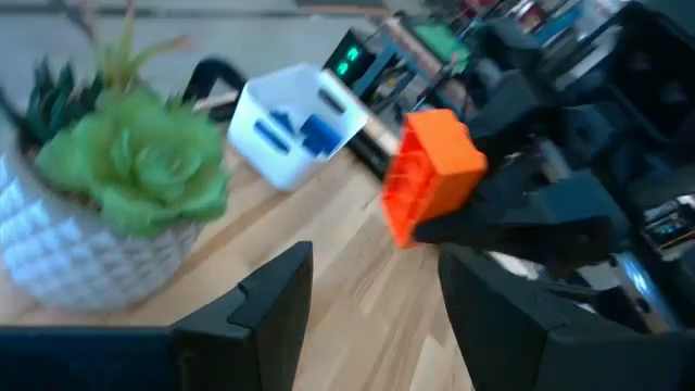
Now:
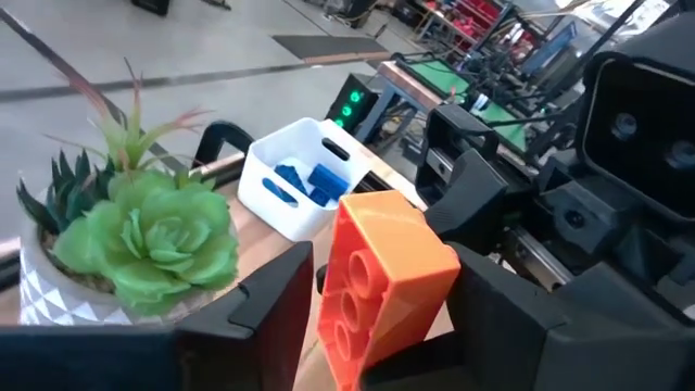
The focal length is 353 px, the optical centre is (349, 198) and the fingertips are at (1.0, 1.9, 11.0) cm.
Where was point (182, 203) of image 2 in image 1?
[175, 129]
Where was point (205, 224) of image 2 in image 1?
[198, 153]
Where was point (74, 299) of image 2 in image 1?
[57, 214]
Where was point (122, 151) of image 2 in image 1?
[112, 67]
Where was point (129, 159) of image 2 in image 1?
[120, 76]
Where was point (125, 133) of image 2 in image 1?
[116, 49]
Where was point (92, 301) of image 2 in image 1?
[77, 218]
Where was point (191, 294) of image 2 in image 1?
[181, 223]
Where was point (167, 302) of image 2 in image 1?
[156, 227]
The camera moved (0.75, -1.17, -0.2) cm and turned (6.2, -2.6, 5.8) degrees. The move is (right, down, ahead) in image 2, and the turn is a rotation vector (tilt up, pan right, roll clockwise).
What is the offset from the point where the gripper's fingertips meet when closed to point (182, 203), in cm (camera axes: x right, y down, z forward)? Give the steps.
In image 1: (175, 129)
Lens distortion: small
With the camera's turn undone = (175, 129) rotated by (-6.2, 2.6, -5.8) degrees = (193, 185)
Disparity in y = 185 - 203 = -18 px
Pixels from centre = 185 - 198 = -13 px
Depth = (focal length * move down - pixels from centre * move ahead) / disparity = (353 * (-1.17) - (-13) * (-0.2)) / (-18) = (-413.01 - 2.6) / (-18) = -415.61 / (-18) = 23.1 cm
Right of the camera = (x - centre x) * depth / focal length = (182 - 349) * 23.1 / 353 = -10.9 cm
Down from the camera = (y - centre y) * depth / focal length = (203 - 198) * 23.1 / 353 = 0.3 cm
From the fingertips = (right, down, depth) - fingertips = (-10.9, 0.3, 23.1) - (1.0, 1.9, 11.0) = (-11.9, -1.6, 12.1) cm
Is that point where the fingertips would close? no
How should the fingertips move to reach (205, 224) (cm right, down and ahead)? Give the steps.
In image 1: (198, 153)
Lens distortion: small
With the camera's turn undone = (198, 153) rotated by (-6.2, 2.6, -5.8) degrees = (216, 206)
Disparity in y = 206 - 224 = -18 px
Pixels from centre = 206 - 198 = 8 px
Depth = (focal length * move down - pixels from centre * move ahead) / disparity = (353 * (-1.17) - 8 * (-0.2)) / (-18) = (-413.01 - (-1.6)) / (-18) = -411.41 / (-18) = 22.9 cm
Right of the camera = (x - centre x) * depth / focal length = (205 - 349) * 22.9 / 353 = -9.3 cm
Down from the camera = (y - centre y) * depth / focal length = (224 - 198) * 22.9 / 353 = 1.7 cm
From the fingertips = (right, down, depth) - fingertips = (-9.3, 1.7, 22.9) - (1.0, 1.9, 11.0) = (-10.3, -0.2, 11.9) cm
Is that point where the fingertips would close? no
